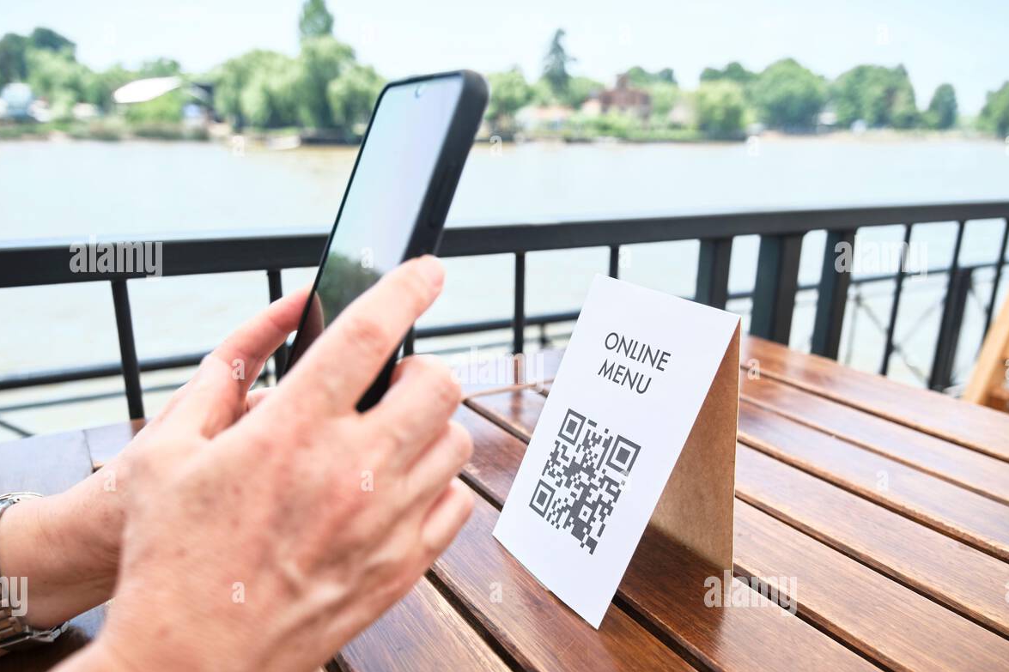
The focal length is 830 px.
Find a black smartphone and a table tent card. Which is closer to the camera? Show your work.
Black smartphone: at (396, 196), depth ≈ 29.4 cm
Table tent card: at (628, 444), depth ≈ 38.0 cm
Compare the depths: 29.4 < 38.0
Closer to the camera: black smartphone
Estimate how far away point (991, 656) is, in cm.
32.8
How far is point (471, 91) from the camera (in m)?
0.26
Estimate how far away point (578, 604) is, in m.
0.36
